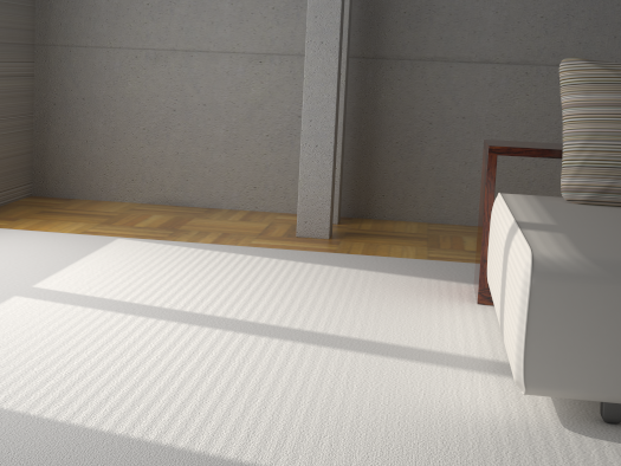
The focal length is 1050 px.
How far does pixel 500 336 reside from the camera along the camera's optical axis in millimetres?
4247

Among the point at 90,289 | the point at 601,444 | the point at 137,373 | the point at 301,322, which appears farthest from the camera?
the point at 90,289

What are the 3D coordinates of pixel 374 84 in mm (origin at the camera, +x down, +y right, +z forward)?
(-1002, 428, 7057)

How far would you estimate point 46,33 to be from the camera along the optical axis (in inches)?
285

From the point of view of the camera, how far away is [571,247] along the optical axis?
3287 mm

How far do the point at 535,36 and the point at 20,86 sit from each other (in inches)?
137

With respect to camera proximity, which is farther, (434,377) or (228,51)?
(228,51)

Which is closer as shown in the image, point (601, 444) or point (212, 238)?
point (601, 444)

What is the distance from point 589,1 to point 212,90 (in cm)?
255

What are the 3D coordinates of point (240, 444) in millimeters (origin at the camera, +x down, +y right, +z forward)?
(581, -194, 2905)

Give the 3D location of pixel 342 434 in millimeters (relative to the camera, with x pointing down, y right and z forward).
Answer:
(575, 89, 3033)

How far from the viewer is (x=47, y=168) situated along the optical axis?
7404mm

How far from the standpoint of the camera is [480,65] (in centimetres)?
696

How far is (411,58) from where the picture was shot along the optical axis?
7001mm

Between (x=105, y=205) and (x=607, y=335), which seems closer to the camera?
(x=607, y=335)

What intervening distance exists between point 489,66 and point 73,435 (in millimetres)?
4767

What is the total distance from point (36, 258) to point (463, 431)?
2.84 metres

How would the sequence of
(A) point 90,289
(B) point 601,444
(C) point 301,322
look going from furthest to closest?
(A) point 90,289
(C) point 301,322
(B) point 601,444

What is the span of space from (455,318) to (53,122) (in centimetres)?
393

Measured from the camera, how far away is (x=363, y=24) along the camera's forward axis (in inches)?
276

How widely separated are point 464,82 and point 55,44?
286 cm

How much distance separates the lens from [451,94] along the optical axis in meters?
7.01

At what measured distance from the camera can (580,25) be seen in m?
6.85
